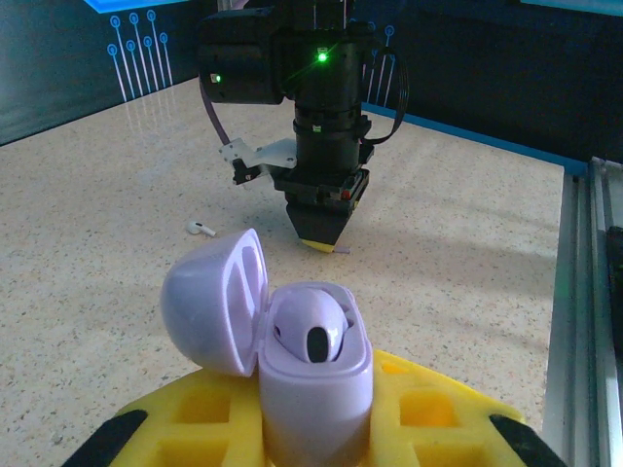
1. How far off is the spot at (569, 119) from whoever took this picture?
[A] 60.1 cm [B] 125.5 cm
[A] 60.1 cm
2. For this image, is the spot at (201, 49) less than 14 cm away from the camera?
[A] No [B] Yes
[A] No
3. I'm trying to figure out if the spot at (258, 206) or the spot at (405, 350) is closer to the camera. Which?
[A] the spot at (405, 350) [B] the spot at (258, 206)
[A] the spot at (405, 350)
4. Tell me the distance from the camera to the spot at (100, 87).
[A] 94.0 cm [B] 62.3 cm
[B] 62.3 cm
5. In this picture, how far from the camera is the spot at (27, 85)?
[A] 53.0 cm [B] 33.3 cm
[A] 53.0 cm
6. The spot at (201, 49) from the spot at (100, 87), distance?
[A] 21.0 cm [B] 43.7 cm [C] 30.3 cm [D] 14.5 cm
[B] 43.7 cm
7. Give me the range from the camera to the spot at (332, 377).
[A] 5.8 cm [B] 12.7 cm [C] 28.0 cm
[A] 5.8 cm
